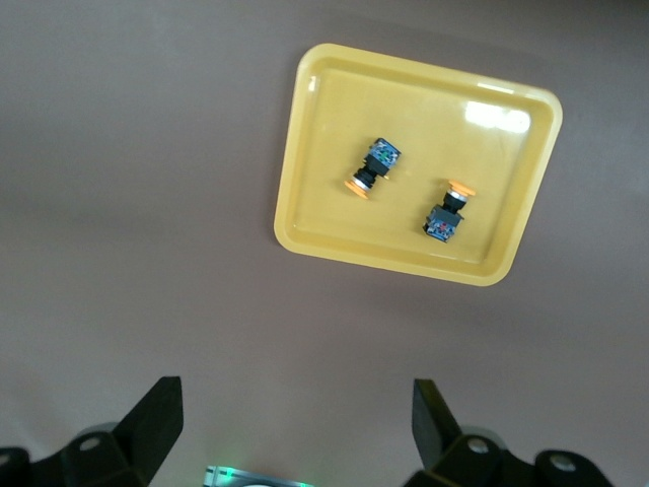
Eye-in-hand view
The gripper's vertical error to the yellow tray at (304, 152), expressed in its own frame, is 14 cm up.
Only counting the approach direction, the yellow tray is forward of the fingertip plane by 38 cm.
